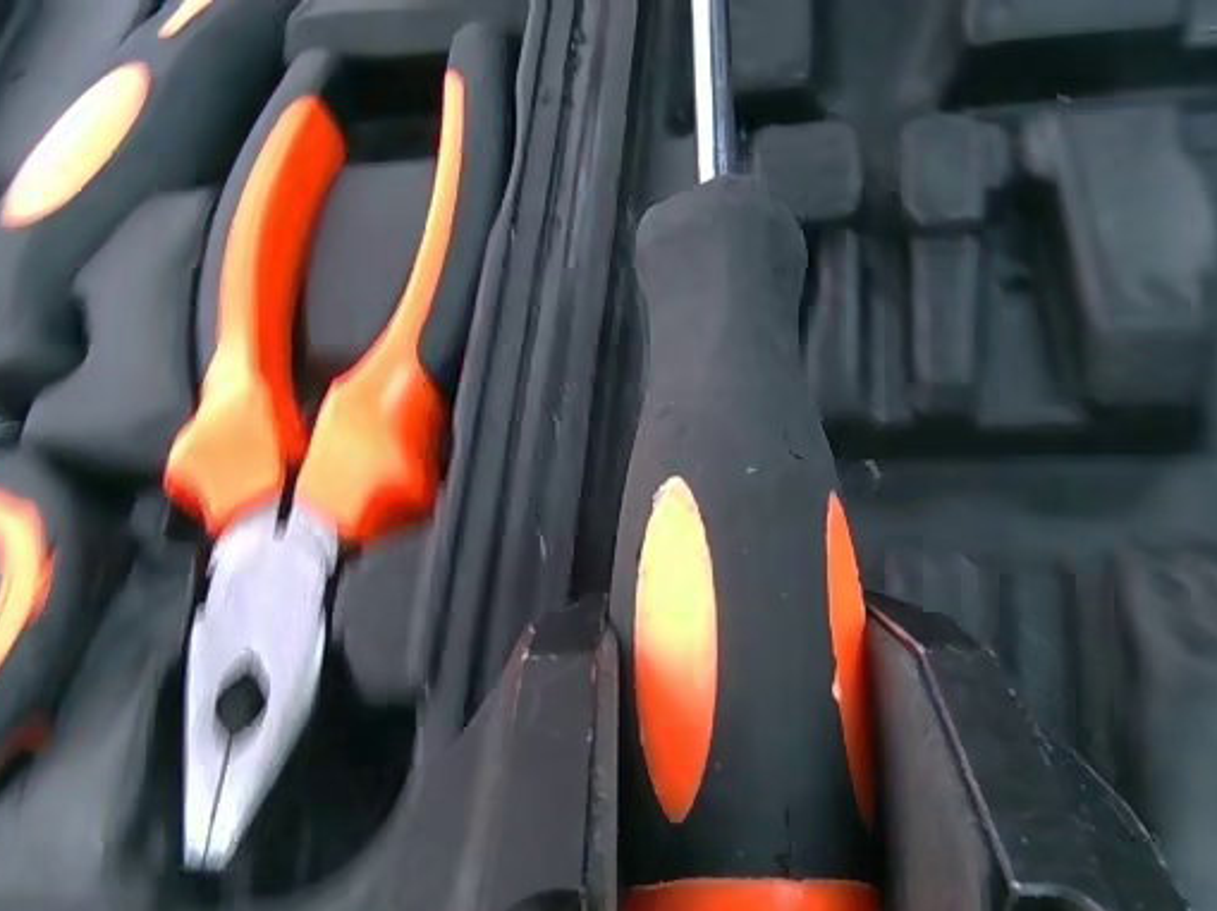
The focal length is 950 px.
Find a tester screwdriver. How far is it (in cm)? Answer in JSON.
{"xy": [737, 591], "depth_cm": 8.0}
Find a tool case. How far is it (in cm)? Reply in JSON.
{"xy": [1115, 233], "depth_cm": 13.1}
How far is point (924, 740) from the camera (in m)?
0.069
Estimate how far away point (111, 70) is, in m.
0.184
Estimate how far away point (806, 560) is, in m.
0.082
